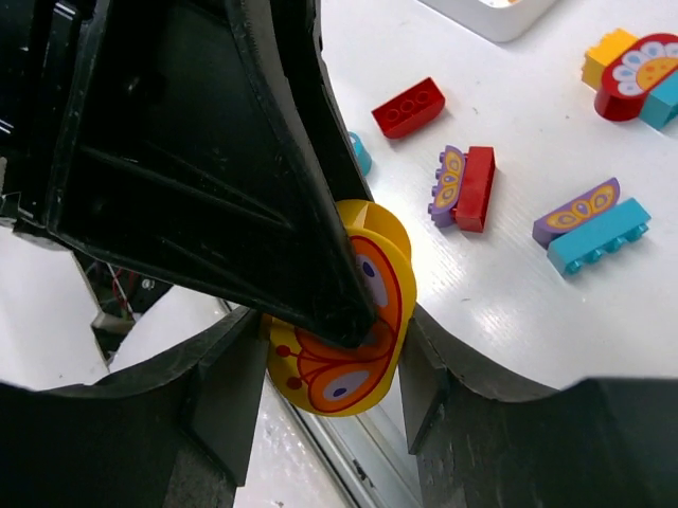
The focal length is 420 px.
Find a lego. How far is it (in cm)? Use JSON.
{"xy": [408, 111], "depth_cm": 38.2}
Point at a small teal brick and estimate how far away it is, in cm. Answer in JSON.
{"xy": [622, 224], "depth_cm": 28.2}
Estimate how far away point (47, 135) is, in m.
0.087
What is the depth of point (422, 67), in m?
0.418
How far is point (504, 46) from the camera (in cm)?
39.2
